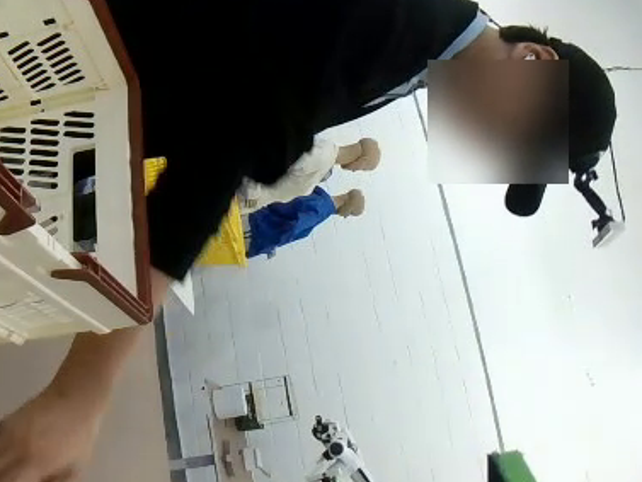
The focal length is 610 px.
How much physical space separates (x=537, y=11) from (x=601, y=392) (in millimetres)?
3311

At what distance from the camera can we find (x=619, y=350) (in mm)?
4439

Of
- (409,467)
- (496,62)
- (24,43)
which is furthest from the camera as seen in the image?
(409,467)

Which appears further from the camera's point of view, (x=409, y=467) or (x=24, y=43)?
(x=409, y=467)

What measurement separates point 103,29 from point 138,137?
110 millimetres

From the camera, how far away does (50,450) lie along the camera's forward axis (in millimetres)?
481

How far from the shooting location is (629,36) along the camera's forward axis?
486.1 centimetres

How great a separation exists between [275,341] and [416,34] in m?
4.04

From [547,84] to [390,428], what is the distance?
3923mm

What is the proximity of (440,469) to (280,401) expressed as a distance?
172.5cm

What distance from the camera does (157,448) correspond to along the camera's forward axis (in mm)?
1163

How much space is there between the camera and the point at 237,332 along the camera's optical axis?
476.7 cm

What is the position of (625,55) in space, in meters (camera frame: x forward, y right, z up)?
(4.836, 2.663, 1.694)

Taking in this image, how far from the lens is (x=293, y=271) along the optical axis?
15.975 feet

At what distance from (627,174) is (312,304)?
114.05 inches

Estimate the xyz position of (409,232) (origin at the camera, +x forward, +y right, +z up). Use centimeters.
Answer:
(489.4, 70.9, 7.5)

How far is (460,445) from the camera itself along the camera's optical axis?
4.36 meters

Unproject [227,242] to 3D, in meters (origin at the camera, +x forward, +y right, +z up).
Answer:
(1.520, -0.233, -0.002)

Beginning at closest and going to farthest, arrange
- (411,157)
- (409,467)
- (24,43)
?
1. (24,43)
2. (409,467)
3. (411,157)

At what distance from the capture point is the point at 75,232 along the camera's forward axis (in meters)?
0.55

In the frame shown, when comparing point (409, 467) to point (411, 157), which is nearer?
point (409, 467)

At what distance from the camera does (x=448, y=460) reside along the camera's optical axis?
433.5 cm

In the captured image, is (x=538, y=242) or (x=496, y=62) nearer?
(x=496, y=62)
